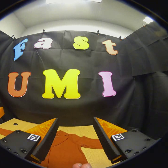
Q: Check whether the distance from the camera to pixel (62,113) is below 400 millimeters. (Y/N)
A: N
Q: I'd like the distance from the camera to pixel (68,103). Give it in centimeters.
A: I'd estimate 65.2 centimeters.
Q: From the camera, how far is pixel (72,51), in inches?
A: Estimated at 31.0 inches.
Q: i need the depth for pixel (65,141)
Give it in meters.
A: Roughly 0.370 meters from the viewpoint.
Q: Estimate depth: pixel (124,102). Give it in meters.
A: 0.806 meters.
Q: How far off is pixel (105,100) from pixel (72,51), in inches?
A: 28.4 inches or so.
